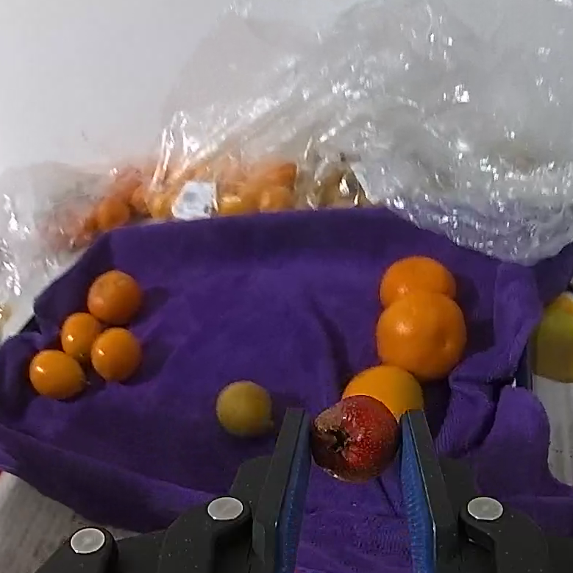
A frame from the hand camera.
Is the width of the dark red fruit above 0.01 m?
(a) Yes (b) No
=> a
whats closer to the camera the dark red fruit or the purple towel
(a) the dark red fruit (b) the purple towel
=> a
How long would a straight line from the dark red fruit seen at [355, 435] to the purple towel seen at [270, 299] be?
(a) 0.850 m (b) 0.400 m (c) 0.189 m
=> c
